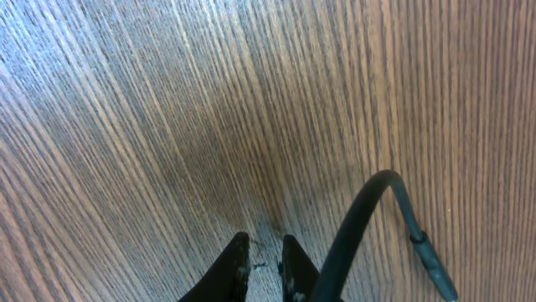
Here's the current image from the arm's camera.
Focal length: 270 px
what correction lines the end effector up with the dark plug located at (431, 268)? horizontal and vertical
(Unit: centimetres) right by 7.2; down by 2.5
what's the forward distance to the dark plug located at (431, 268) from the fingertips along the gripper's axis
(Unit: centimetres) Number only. 1.3
